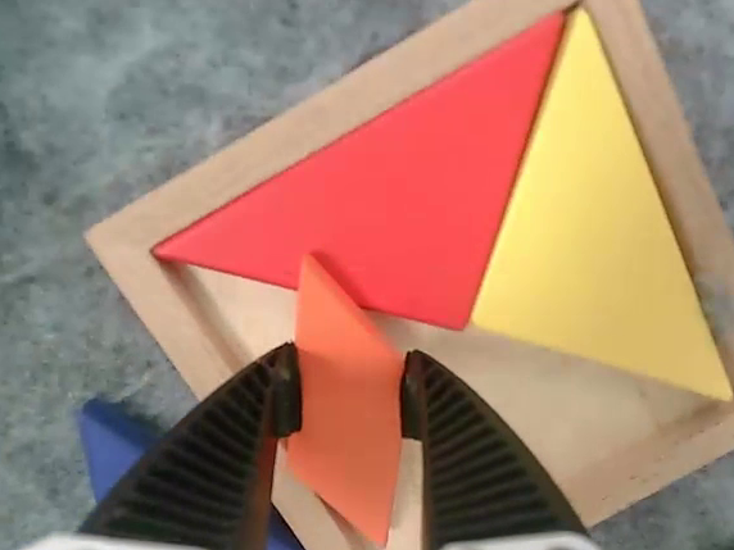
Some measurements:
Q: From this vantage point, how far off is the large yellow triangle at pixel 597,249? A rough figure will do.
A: 5 inches
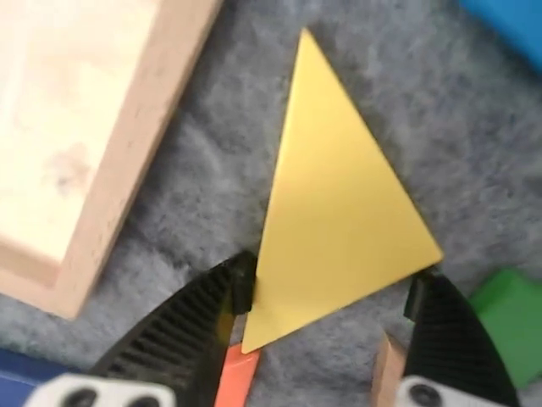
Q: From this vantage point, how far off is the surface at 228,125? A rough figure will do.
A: 8 inches
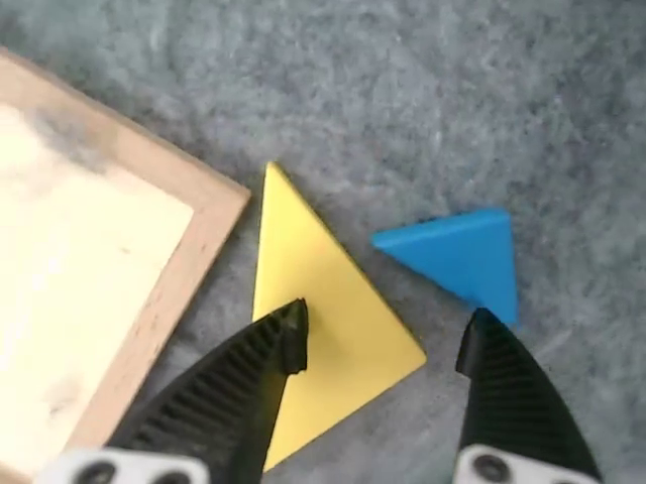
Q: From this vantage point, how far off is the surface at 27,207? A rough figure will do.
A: 13 inches
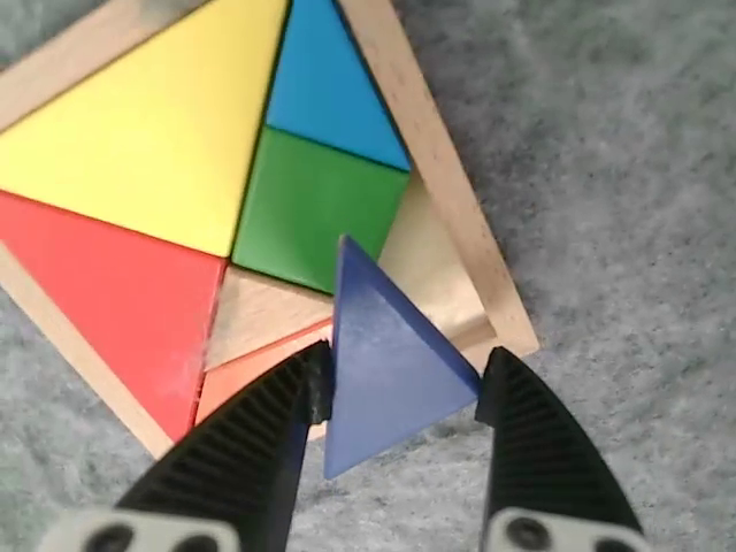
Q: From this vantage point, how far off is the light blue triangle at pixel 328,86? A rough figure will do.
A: 5 inches
